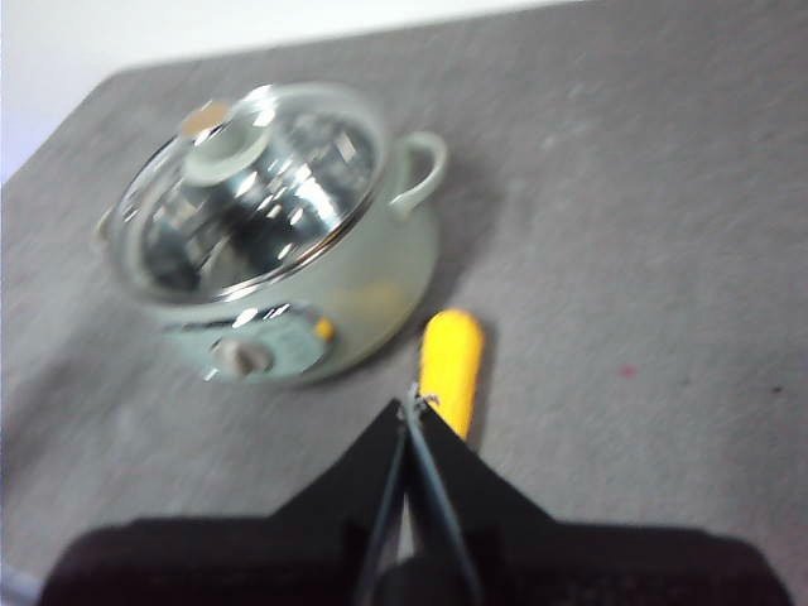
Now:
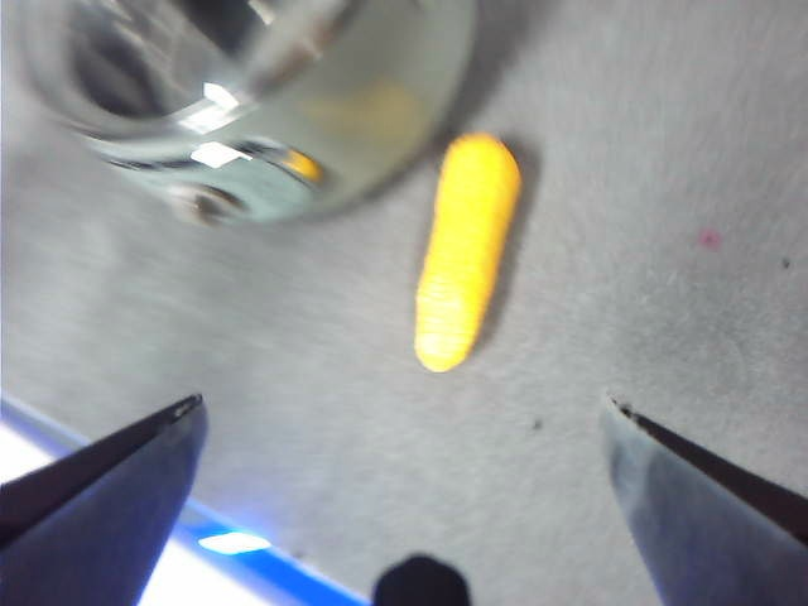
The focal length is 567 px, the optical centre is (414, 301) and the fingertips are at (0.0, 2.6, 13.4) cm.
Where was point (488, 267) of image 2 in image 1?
[467, 404]
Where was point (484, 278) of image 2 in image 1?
[465, 412]
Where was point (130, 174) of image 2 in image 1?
[183, 338]
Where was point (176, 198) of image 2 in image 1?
[220, 352]
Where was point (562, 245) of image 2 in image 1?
[520, 386]
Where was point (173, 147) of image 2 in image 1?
[224, 310]
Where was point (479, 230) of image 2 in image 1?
[458, 377]
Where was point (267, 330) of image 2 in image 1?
[279, 481]
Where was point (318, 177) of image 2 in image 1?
[331, 337]
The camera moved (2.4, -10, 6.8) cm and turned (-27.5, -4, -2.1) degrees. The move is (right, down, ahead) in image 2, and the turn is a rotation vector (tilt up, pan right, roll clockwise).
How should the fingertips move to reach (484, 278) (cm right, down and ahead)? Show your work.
In image 1: (465, 412)
Lens distortion: small
Corrected for the turn = (465, 412) rotated by (27.5, 4, 2.1) degrees = (509, 136)
Parallax in y = 136 − 278 = -142 px
Pixels from centre = 136 − 301 = -165 px
Depth = (focal length × move down − pixels from centre × move ahead) ÷ parallax = (567 × (-10) − (-165) × 6.8) ÷ (-142) = (-5670 − (-1122)) ÷ (-142) = -4548 ÷ (-142) = 32.0 cm
Right of the camera = (x − centre x) × depth ÷ focal length = (484 − 414) × 32.0 ÷ 567 = 4.0 cm
Down from the camera = (y − centre y) × depth ÷ focal length = (278 − 301) × 32.0 ÷ 567 = -1.3 cm
Offset = (right, down, depth) − fingertips = (4.0, -1.3, 32.0) − (0.0, 2.6, 13.4) = (4.0, -3.9, 18.6) cm
Between the fingers? no
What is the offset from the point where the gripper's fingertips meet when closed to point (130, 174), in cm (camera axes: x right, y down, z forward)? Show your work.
In image 1: (183, 338)
Lens distortion: small
Corrected for the turn = (183, 338) rotated by (27.5, 4, 2.1) degrees = (214, 45)
Parallax in y = 45 − 174 = -129 px
Pixels from centre = 45 − 301 = -256 px
Depth = (focal length × move down − pixels from centre × move ahead) ÷ parallax = (567 × (-10) − (-256) × 6.8) ÷ (-129) = (-5670 − (-1740.8)) ÷ (-129) = -3929.2 ÷ (-129) = 30.5 cm
Right of the camera ≈ -15.1 cm
Down from the camera ≈ -6.7 cm
Offset = (right, down, depth) − fingertips = (-15.1, -6.7, 30.5) − (0.0, 2.6, 13.4) = (-15.1, -9.3, 17.1) cm
Between the fingers? no
